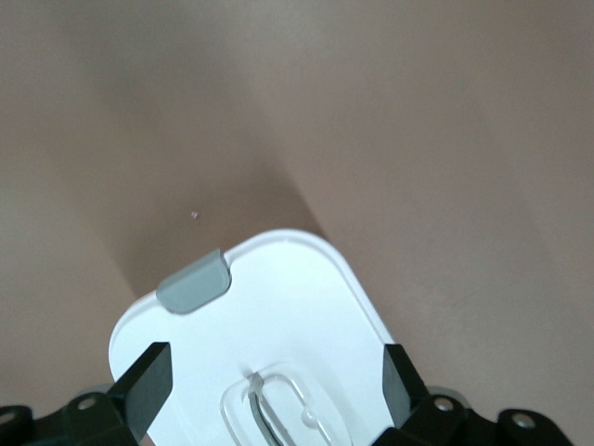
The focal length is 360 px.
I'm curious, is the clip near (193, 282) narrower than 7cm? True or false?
True.

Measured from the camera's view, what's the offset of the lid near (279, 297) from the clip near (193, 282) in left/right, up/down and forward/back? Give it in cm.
7.0 right, 1.4 down, 0.4 forward

